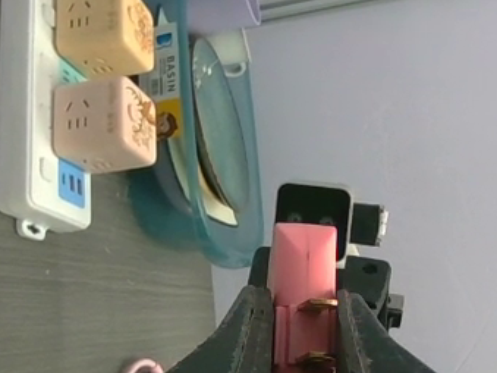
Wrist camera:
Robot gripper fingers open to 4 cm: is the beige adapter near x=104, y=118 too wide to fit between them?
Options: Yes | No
Yes
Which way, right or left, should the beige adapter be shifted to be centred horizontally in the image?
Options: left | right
right
